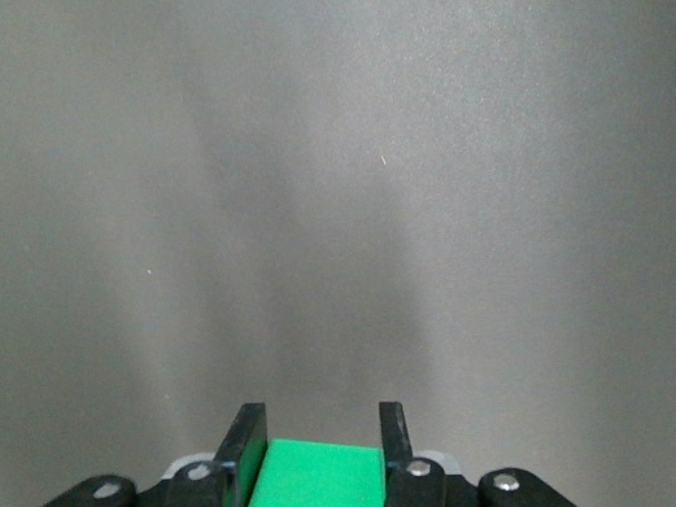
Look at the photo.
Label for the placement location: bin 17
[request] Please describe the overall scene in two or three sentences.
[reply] The photo shows a plain grey surface with soft shadows and a few tiny light specks. At the bottom edge, the black fingers of a gripper are positioned on either side of a bright green block.
[request] Under 14 cm from the camera, the spot at (30, 407)? Answer yes or no.
[reply] No
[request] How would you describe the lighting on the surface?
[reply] The lighting is soft and uneven, with diffuse shadows and brighter patches across the surface.
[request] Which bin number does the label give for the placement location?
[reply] The label gives bin 17 as the placement location.
[request] How far is the green cube seen at (314, 506) from me, looking through this camera? (Unit: cm)
[reply] ~11.8 cm
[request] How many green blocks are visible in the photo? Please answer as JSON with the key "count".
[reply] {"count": 1}
